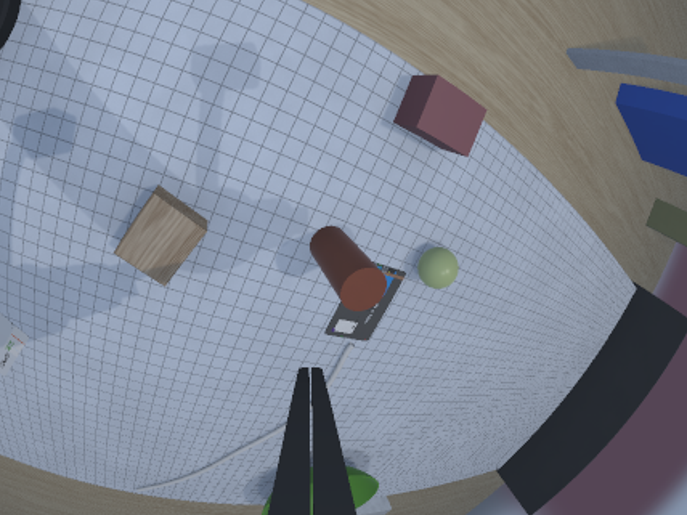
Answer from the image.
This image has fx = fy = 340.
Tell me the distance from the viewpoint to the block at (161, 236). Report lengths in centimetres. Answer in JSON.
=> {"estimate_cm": 21.0}
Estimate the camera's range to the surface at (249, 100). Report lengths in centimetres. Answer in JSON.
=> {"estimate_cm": 21.6}
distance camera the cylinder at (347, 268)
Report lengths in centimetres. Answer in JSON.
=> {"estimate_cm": 22.4}
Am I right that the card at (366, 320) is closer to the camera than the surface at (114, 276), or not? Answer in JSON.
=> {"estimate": false}
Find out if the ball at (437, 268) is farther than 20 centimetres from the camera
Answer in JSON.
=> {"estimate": true}
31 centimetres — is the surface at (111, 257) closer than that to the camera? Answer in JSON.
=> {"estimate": true}
